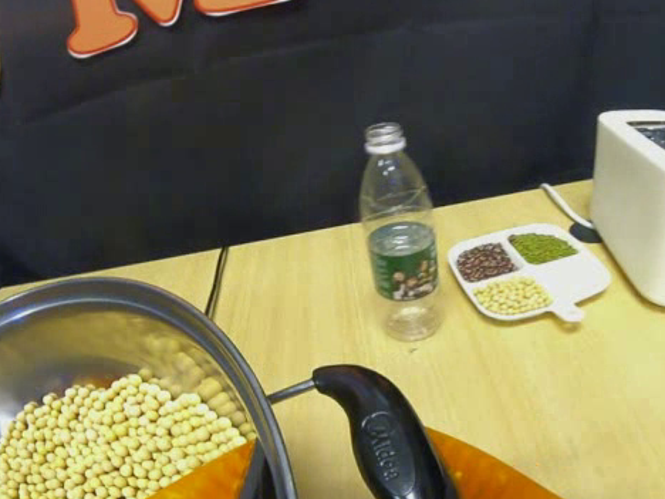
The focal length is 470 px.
[request] From where this photo was taken, how far away is the spot at pixel (x=98, y=176)? (Unit: millimeters)
[reply] Looks like 658 mm.
[request] Please give distance of the spot at pixel (x=317, y=225) from the spot at pixel (x=80, y=134). (Unit: millimeters)
[reply] approx 425 mm
[request] How far away does the spot at pixel (x=80, y=134) sit from the point where this was shot? (Unit: millimeters)
[reply] Estimated at 611 mm.
